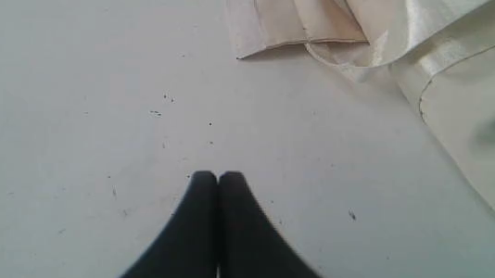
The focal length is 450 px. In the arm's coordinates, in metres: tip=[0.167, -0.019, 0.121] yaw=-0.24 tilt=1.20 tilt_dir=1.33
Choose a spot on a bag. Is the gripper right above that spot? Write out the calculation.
Bag: pixel (437, 2)
Going straight down, the gripper lands: below the image
Error right in the image: about 0.127 m
Error up in the image: about 0.160 m
Image right, in the arm's axes = (cos(yaw), sin(yaw)) = (cos(-0.24), sin(-0.24)) = (0.971, -0.238)
Image up, in the arm's axes = (-sin(yaw), cos(yaw)) = (0.238, 0.971)
Move = error right * image right + error up * image up = 0.127 * (0.971, -0.238) + 0.160 * (0.238, 0.971) = (0.161, 0.125) m
Goal = tip + move = (0.167, -0.019) + (0.161, 0.125) = (0.328, 0.106) m
Length of the move = sqrt(0.161^2 + 0.125^2) = 0.204 m
Lined up (within 0.02 m)? 0.204 >= 0.02, so no
